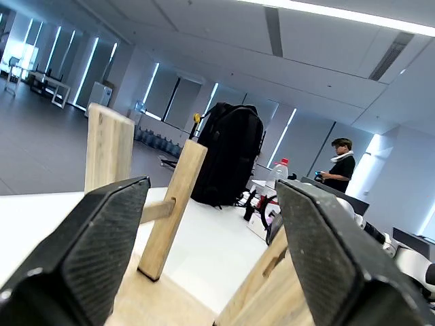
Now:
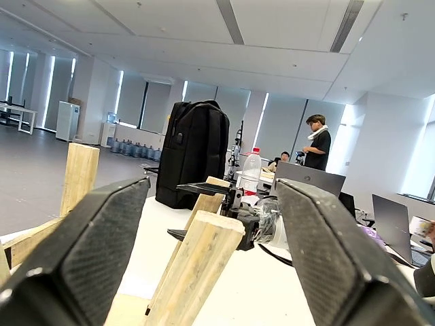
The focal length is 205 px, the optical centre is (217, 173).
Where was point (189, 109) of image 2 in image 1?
[230, 110]
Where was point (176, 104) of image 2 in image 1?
[218, 104]
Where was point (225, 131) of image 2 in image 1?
[259, 137]
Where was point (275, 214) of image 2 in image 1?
hidden
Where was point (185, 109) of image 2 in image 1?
[226, 109]
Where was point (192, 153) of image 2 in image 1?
[226, 152]
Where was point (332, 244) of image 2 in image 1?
on the gripper
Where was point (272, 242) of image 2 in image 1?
hidden
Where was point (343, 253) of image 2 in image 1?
on the gripper
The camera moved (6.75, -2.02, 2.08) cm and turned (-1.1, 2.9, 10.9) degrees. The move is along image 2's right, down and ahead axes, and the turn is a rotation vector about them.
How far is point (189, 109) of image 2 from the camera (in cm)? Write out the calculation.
Match in image 1: (230, 110)
Lens distortion: small
Corrected for the turn = (230, 110) rotated by (1.1, -2.9, -10.9) degrees = (207, 105)
Shift in x = 207 − 189 = 18 px
Pixels from centre = 207 − 217 = -10 px
Depth = (focal length × move right − pixels from centre × move ahead) ÷ shift = (205 × 6.75 − (-10) × 2.08) ÷ 18 = (1383.75 − (-20.8)) ÷ 18 = 1404.55 ÷ 18 = 78.0 cm
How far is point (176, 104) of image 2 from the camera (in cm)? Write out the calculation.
Match in image 1: (218, 104)
Lens distortion: small
Corrected for the turn = (218, 104) rotated by (1.1, -2.9, -10.9) degrees = (194, 101)
Shift in x = 194 − 176 = 18 px
Pixels from centre = 194 − 217 = -23 px
Depth = (focal length × move right − pixels from centre × move ahead) ÷ shift = (205 × 6.75 − (-23) × 2.08) ÷ 18 = (1383.75 − (-47.84)) ÷ 18 = 1431.59 ÷ 18 = 79.5 cm
